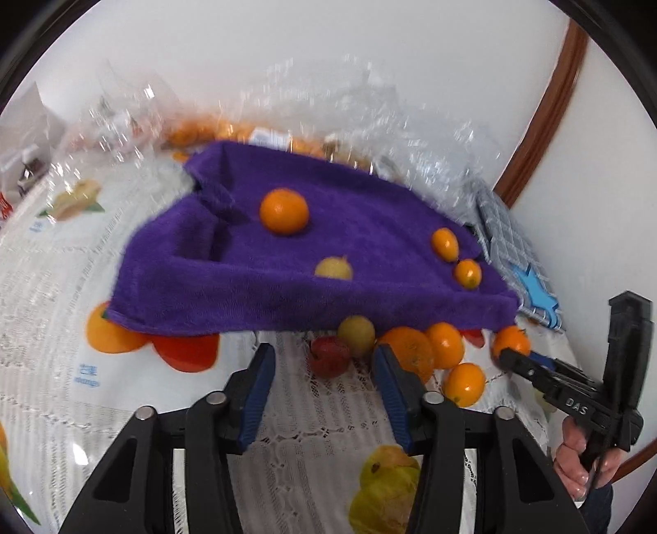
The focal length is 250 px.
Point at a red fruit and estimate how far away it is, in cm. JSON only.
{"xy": [329, 355], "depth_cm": 12.5}
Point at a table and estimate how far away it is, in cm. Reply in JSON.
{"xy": [312, 443], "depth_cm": 10.8}
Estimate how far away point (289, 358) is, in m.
0.14
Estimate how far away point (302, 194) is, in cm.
25.3
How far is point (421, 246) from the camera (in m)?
0.27
